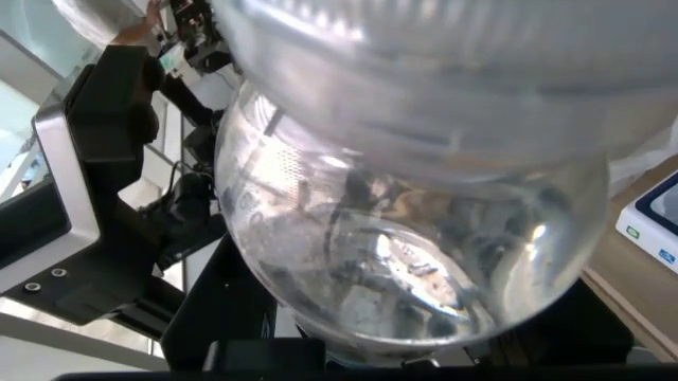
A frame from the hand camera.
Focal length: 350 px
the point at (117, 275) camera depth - 9 in
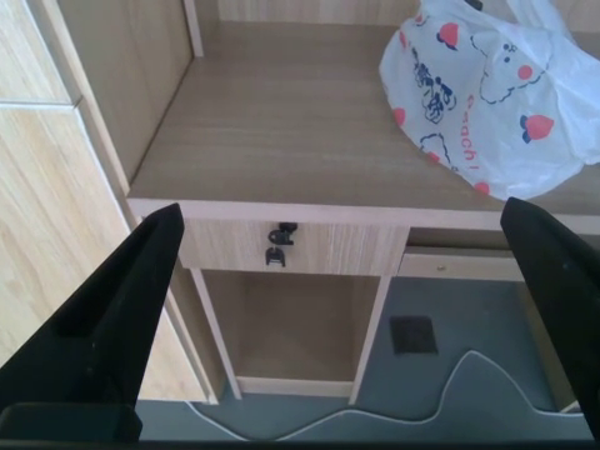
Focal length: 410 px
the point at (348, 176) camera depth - 19 in
